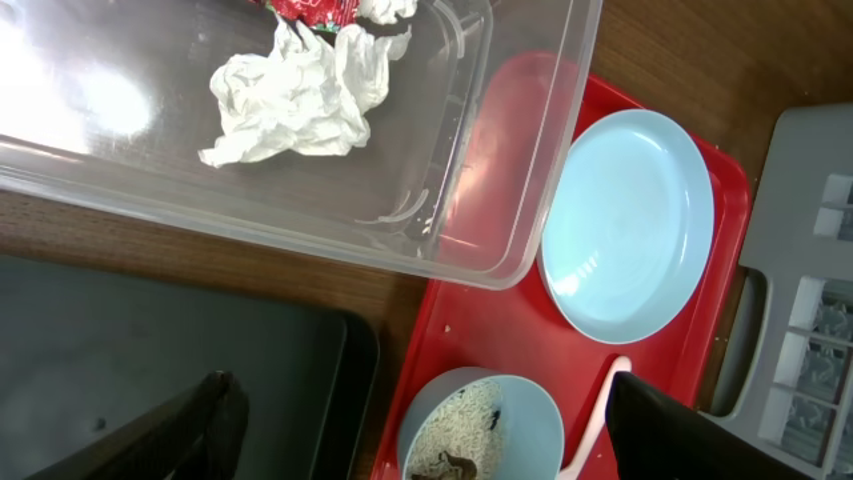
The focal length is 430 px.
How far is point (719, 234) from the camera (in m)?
0.409
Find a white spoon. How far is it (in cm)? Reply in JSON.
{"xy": [581, 455], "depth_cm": 36.9}
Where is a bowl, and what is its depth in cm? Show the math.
Pixel: (629, 226)
Edge pixels: (596, 338), (665, 117)
Size in pixels = √((665 − 596)² + (338 − 117)²) = 232 px
Actual size ≈ 18.5 cm
Distance = focal length × actual size / size in pixels = 430 × 18.5 / 232 = 34.3 cm
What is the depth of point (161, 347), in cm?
23.5
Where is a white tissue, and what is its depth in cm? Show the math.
Pixel: (297, 95)
Edge pixels: (213, 92), (382, 99)
Size in pixels = √((382 − 213)² + (99 − 92)²) = 169 px
Actual size ≈ 8.7 cm
Distance = focal length × actual size / size in pixels = 430 × 8.7 / 169 = 22.1 cm
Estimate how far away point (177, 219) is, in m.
0.148
